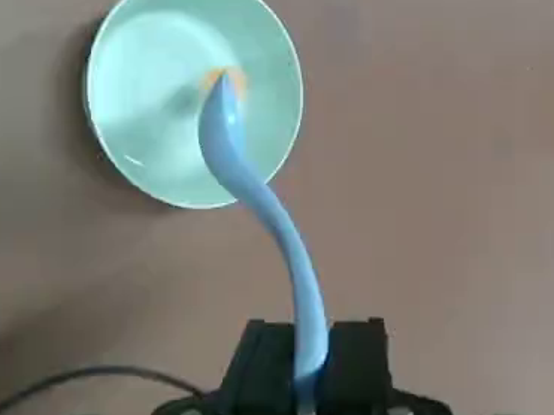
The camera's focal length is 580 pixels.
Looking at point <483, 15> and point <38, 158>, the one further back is point <483, 15>.
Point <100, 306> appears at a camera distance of 331 mm.
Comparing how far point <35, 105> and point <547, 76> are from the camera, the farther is point <547, 76>.
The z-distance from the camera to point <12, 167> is 297 mm.
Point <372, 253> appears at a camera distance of 445 mm.
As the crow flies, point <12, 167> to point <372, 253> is 255 mm.
